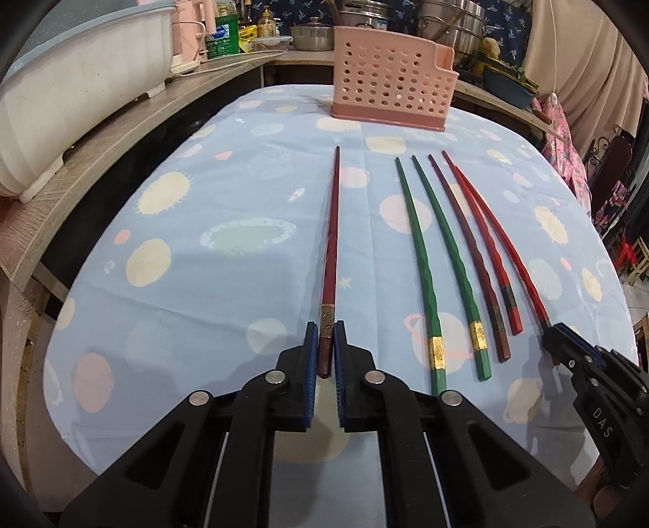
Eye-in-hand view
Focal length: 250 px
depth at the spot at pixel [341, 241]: 18 cm
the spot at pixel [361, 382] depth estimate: 7 cm
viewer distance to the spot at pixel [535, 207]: 23 cm
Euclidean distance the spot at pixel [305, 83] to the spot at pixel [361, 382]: 86 cm
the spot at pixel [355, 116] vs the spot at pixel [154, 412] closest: The spot at pixel [154, 412]
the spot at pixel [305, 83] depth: 66 cm
